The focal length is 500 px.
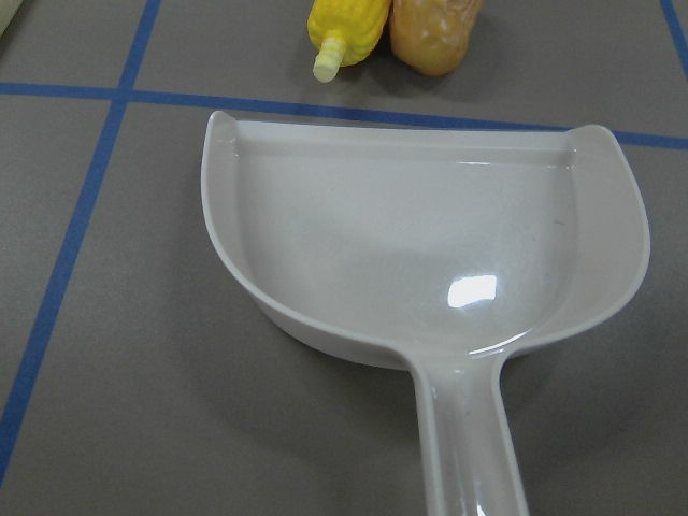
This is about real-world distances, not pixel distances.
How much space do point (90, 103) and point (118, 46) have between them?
2.10 inches

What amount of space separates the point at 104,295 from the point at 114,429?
2.80 inches

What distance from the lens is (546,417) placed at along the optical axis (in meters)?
0.250

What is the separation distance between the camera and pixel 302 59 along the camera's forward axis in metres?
0.351

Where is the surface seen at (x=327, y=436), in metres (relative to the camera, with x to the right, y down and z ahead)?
(-0.008, 0.085, 0.241)

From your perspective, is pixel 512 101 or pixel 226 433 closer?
pixel 226 433

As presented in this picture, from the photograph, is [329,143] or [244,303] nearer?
[244,303]

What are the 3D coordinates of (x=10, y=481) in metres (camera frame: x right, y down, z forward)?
(-0.151, 0.100, 0.225)

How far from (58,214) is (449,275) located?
0.742 ft

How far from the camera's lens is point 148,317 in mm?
263

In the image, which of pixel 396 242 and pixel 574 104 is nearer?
pixel 396 242

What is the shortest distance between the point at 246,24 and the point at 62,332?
24.6cm

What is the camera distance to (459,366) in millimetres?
216

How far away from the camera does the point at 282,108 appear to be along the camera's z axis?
0.331m

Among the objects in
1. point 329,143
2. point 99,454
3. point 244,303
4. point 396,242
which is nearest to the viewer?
point 99,454

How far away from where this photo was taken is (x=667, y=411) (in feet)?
0.835

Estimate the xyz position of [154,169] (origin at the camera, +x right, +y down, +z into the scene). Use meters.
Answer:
(-0.116, -0.056, 0.304)

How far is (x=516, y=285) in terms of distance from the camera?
11.06 inches

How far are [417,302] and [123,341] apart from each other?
0.156 m

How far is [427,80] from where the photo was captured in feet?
1.143

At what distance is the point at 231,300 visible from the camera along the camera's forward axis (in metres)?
0.269

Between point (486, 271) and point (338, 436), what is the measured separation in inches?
4.83

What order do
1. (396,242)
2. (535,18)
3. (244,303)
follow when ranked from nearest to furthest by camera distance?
(244,303) < (396,242) < (535,18)
